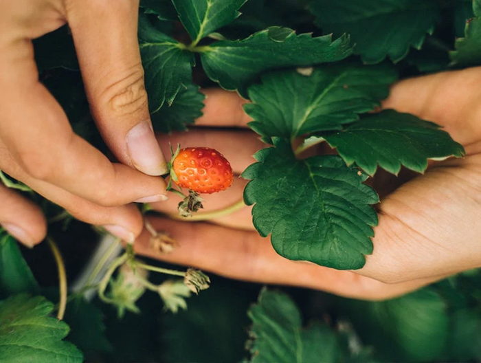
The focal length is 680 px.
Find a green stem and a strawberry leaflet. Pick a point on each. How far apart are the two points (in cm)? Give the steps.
Green stem: pixel (60, 278), depth ≈ 24.6 cm
Strawberry leaflet: pixel (268, 56), depth ≈ 23.0 cm
Difference in the image plane ≈ 10.7 cm
Depth difference = 24.6 - 23.0 = 1.6 cm
Total distance = √(difference in the image plane² + depth difference²) = √(10.7² + 1.6²) = 10.8 cm
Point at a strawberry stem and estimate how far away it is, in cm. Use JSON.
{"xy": [211, 214], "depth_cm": 25.7}
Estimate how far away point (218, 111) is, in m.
0.271
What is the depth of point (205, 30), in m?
0.231
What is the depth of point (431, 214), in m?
0.226
